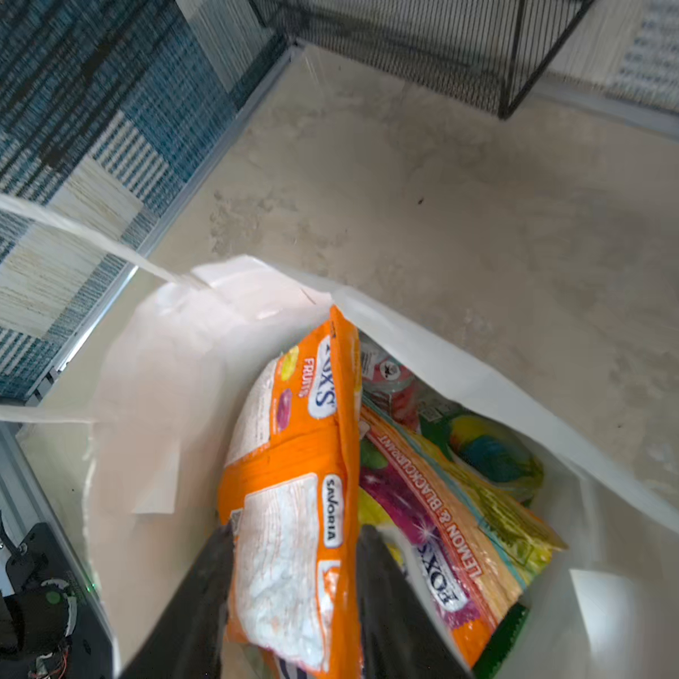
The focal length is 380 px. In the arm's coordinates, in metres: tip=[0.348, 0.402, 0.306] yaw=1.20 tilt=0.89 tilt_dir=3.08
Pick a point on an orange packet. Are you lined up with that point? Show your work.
Orange packet: at (302, 423)
Spot straight below the gripper: (333, 534)
Offset right in the picture ≈ -0.015 m
Offset up in the picture ≈ 0.039 m
Picture right, in the arm's axes = (cos(yaw), sin(yaw)) = (cos(1.20), sin(1.20)) = (0.362, 0.932)
Picture up, in the arm's axes = (-sin(yaw), cos(yaw)) = (-0.932, 0.362)
Move = offset right × picture right + offset up × picture up = -0.015 × (0.362, 0.932) + 0.039 × (-0.932, 0.362) = (-0.042, 0.000) m
Target = tip + move = (0.348, 0.402) + (-0.042, 0.000) = (0.306, 0.402) m
Length of the move = √((-0.042)² + 0.000²) = 0.042 m
Lined up (within 0.02 m)? 0.042 ≥ 0.02, so no
